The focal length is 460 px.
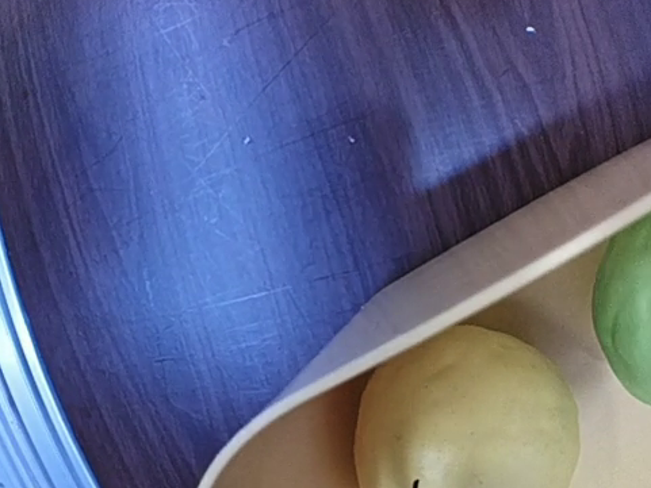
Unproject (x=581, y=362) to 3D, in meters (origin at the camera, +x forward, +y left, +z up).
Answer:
(0.162, -0.104, -0.047)

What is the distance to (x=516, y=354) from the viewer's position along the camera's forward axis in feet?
0.428

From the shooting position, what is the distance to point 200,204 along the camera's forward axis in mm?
186

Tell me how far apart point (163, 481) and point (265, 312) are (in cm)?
12.0

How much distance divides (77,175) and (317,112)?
0.119 m

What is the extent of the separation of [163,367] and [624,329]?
0.188 m

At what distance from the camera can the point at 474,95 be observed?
159 mm

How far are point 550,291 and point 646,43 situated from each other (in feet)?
0.362

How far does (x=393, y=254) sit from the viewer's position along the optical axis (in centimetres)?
17.4

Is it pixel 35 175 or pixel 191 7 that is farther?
pixel 35 175

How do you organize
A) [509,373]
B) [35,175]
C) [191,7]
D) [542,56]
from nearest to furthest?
[509,373]
[542,56]
[191,7]
[35,175]

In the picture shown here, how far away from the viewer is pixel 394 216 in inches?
6.75

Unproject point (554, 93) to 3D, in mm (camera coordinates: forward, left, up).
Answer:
(153, -86, 58)

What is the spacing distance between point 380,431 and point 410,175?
92 millimetres

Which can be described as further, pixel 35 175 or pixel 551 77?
pixel 35 175

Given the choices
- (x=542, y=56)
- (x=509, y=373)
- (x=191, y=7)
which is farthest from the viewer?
(x=191, y=7)

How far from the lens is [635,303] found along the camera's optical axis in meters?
0.107

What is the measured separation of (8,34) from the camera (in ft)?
0.644

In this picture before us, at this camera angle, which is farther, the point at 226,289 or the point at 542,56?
the point at 226,289

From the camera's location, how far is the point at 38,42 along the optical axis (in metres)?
0.193

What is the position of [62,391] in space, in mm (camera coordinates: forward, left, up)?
(218, 147, -80)

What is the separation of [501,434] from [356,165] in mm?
107

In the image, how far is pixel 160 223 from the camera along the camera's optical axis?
0.191 meters
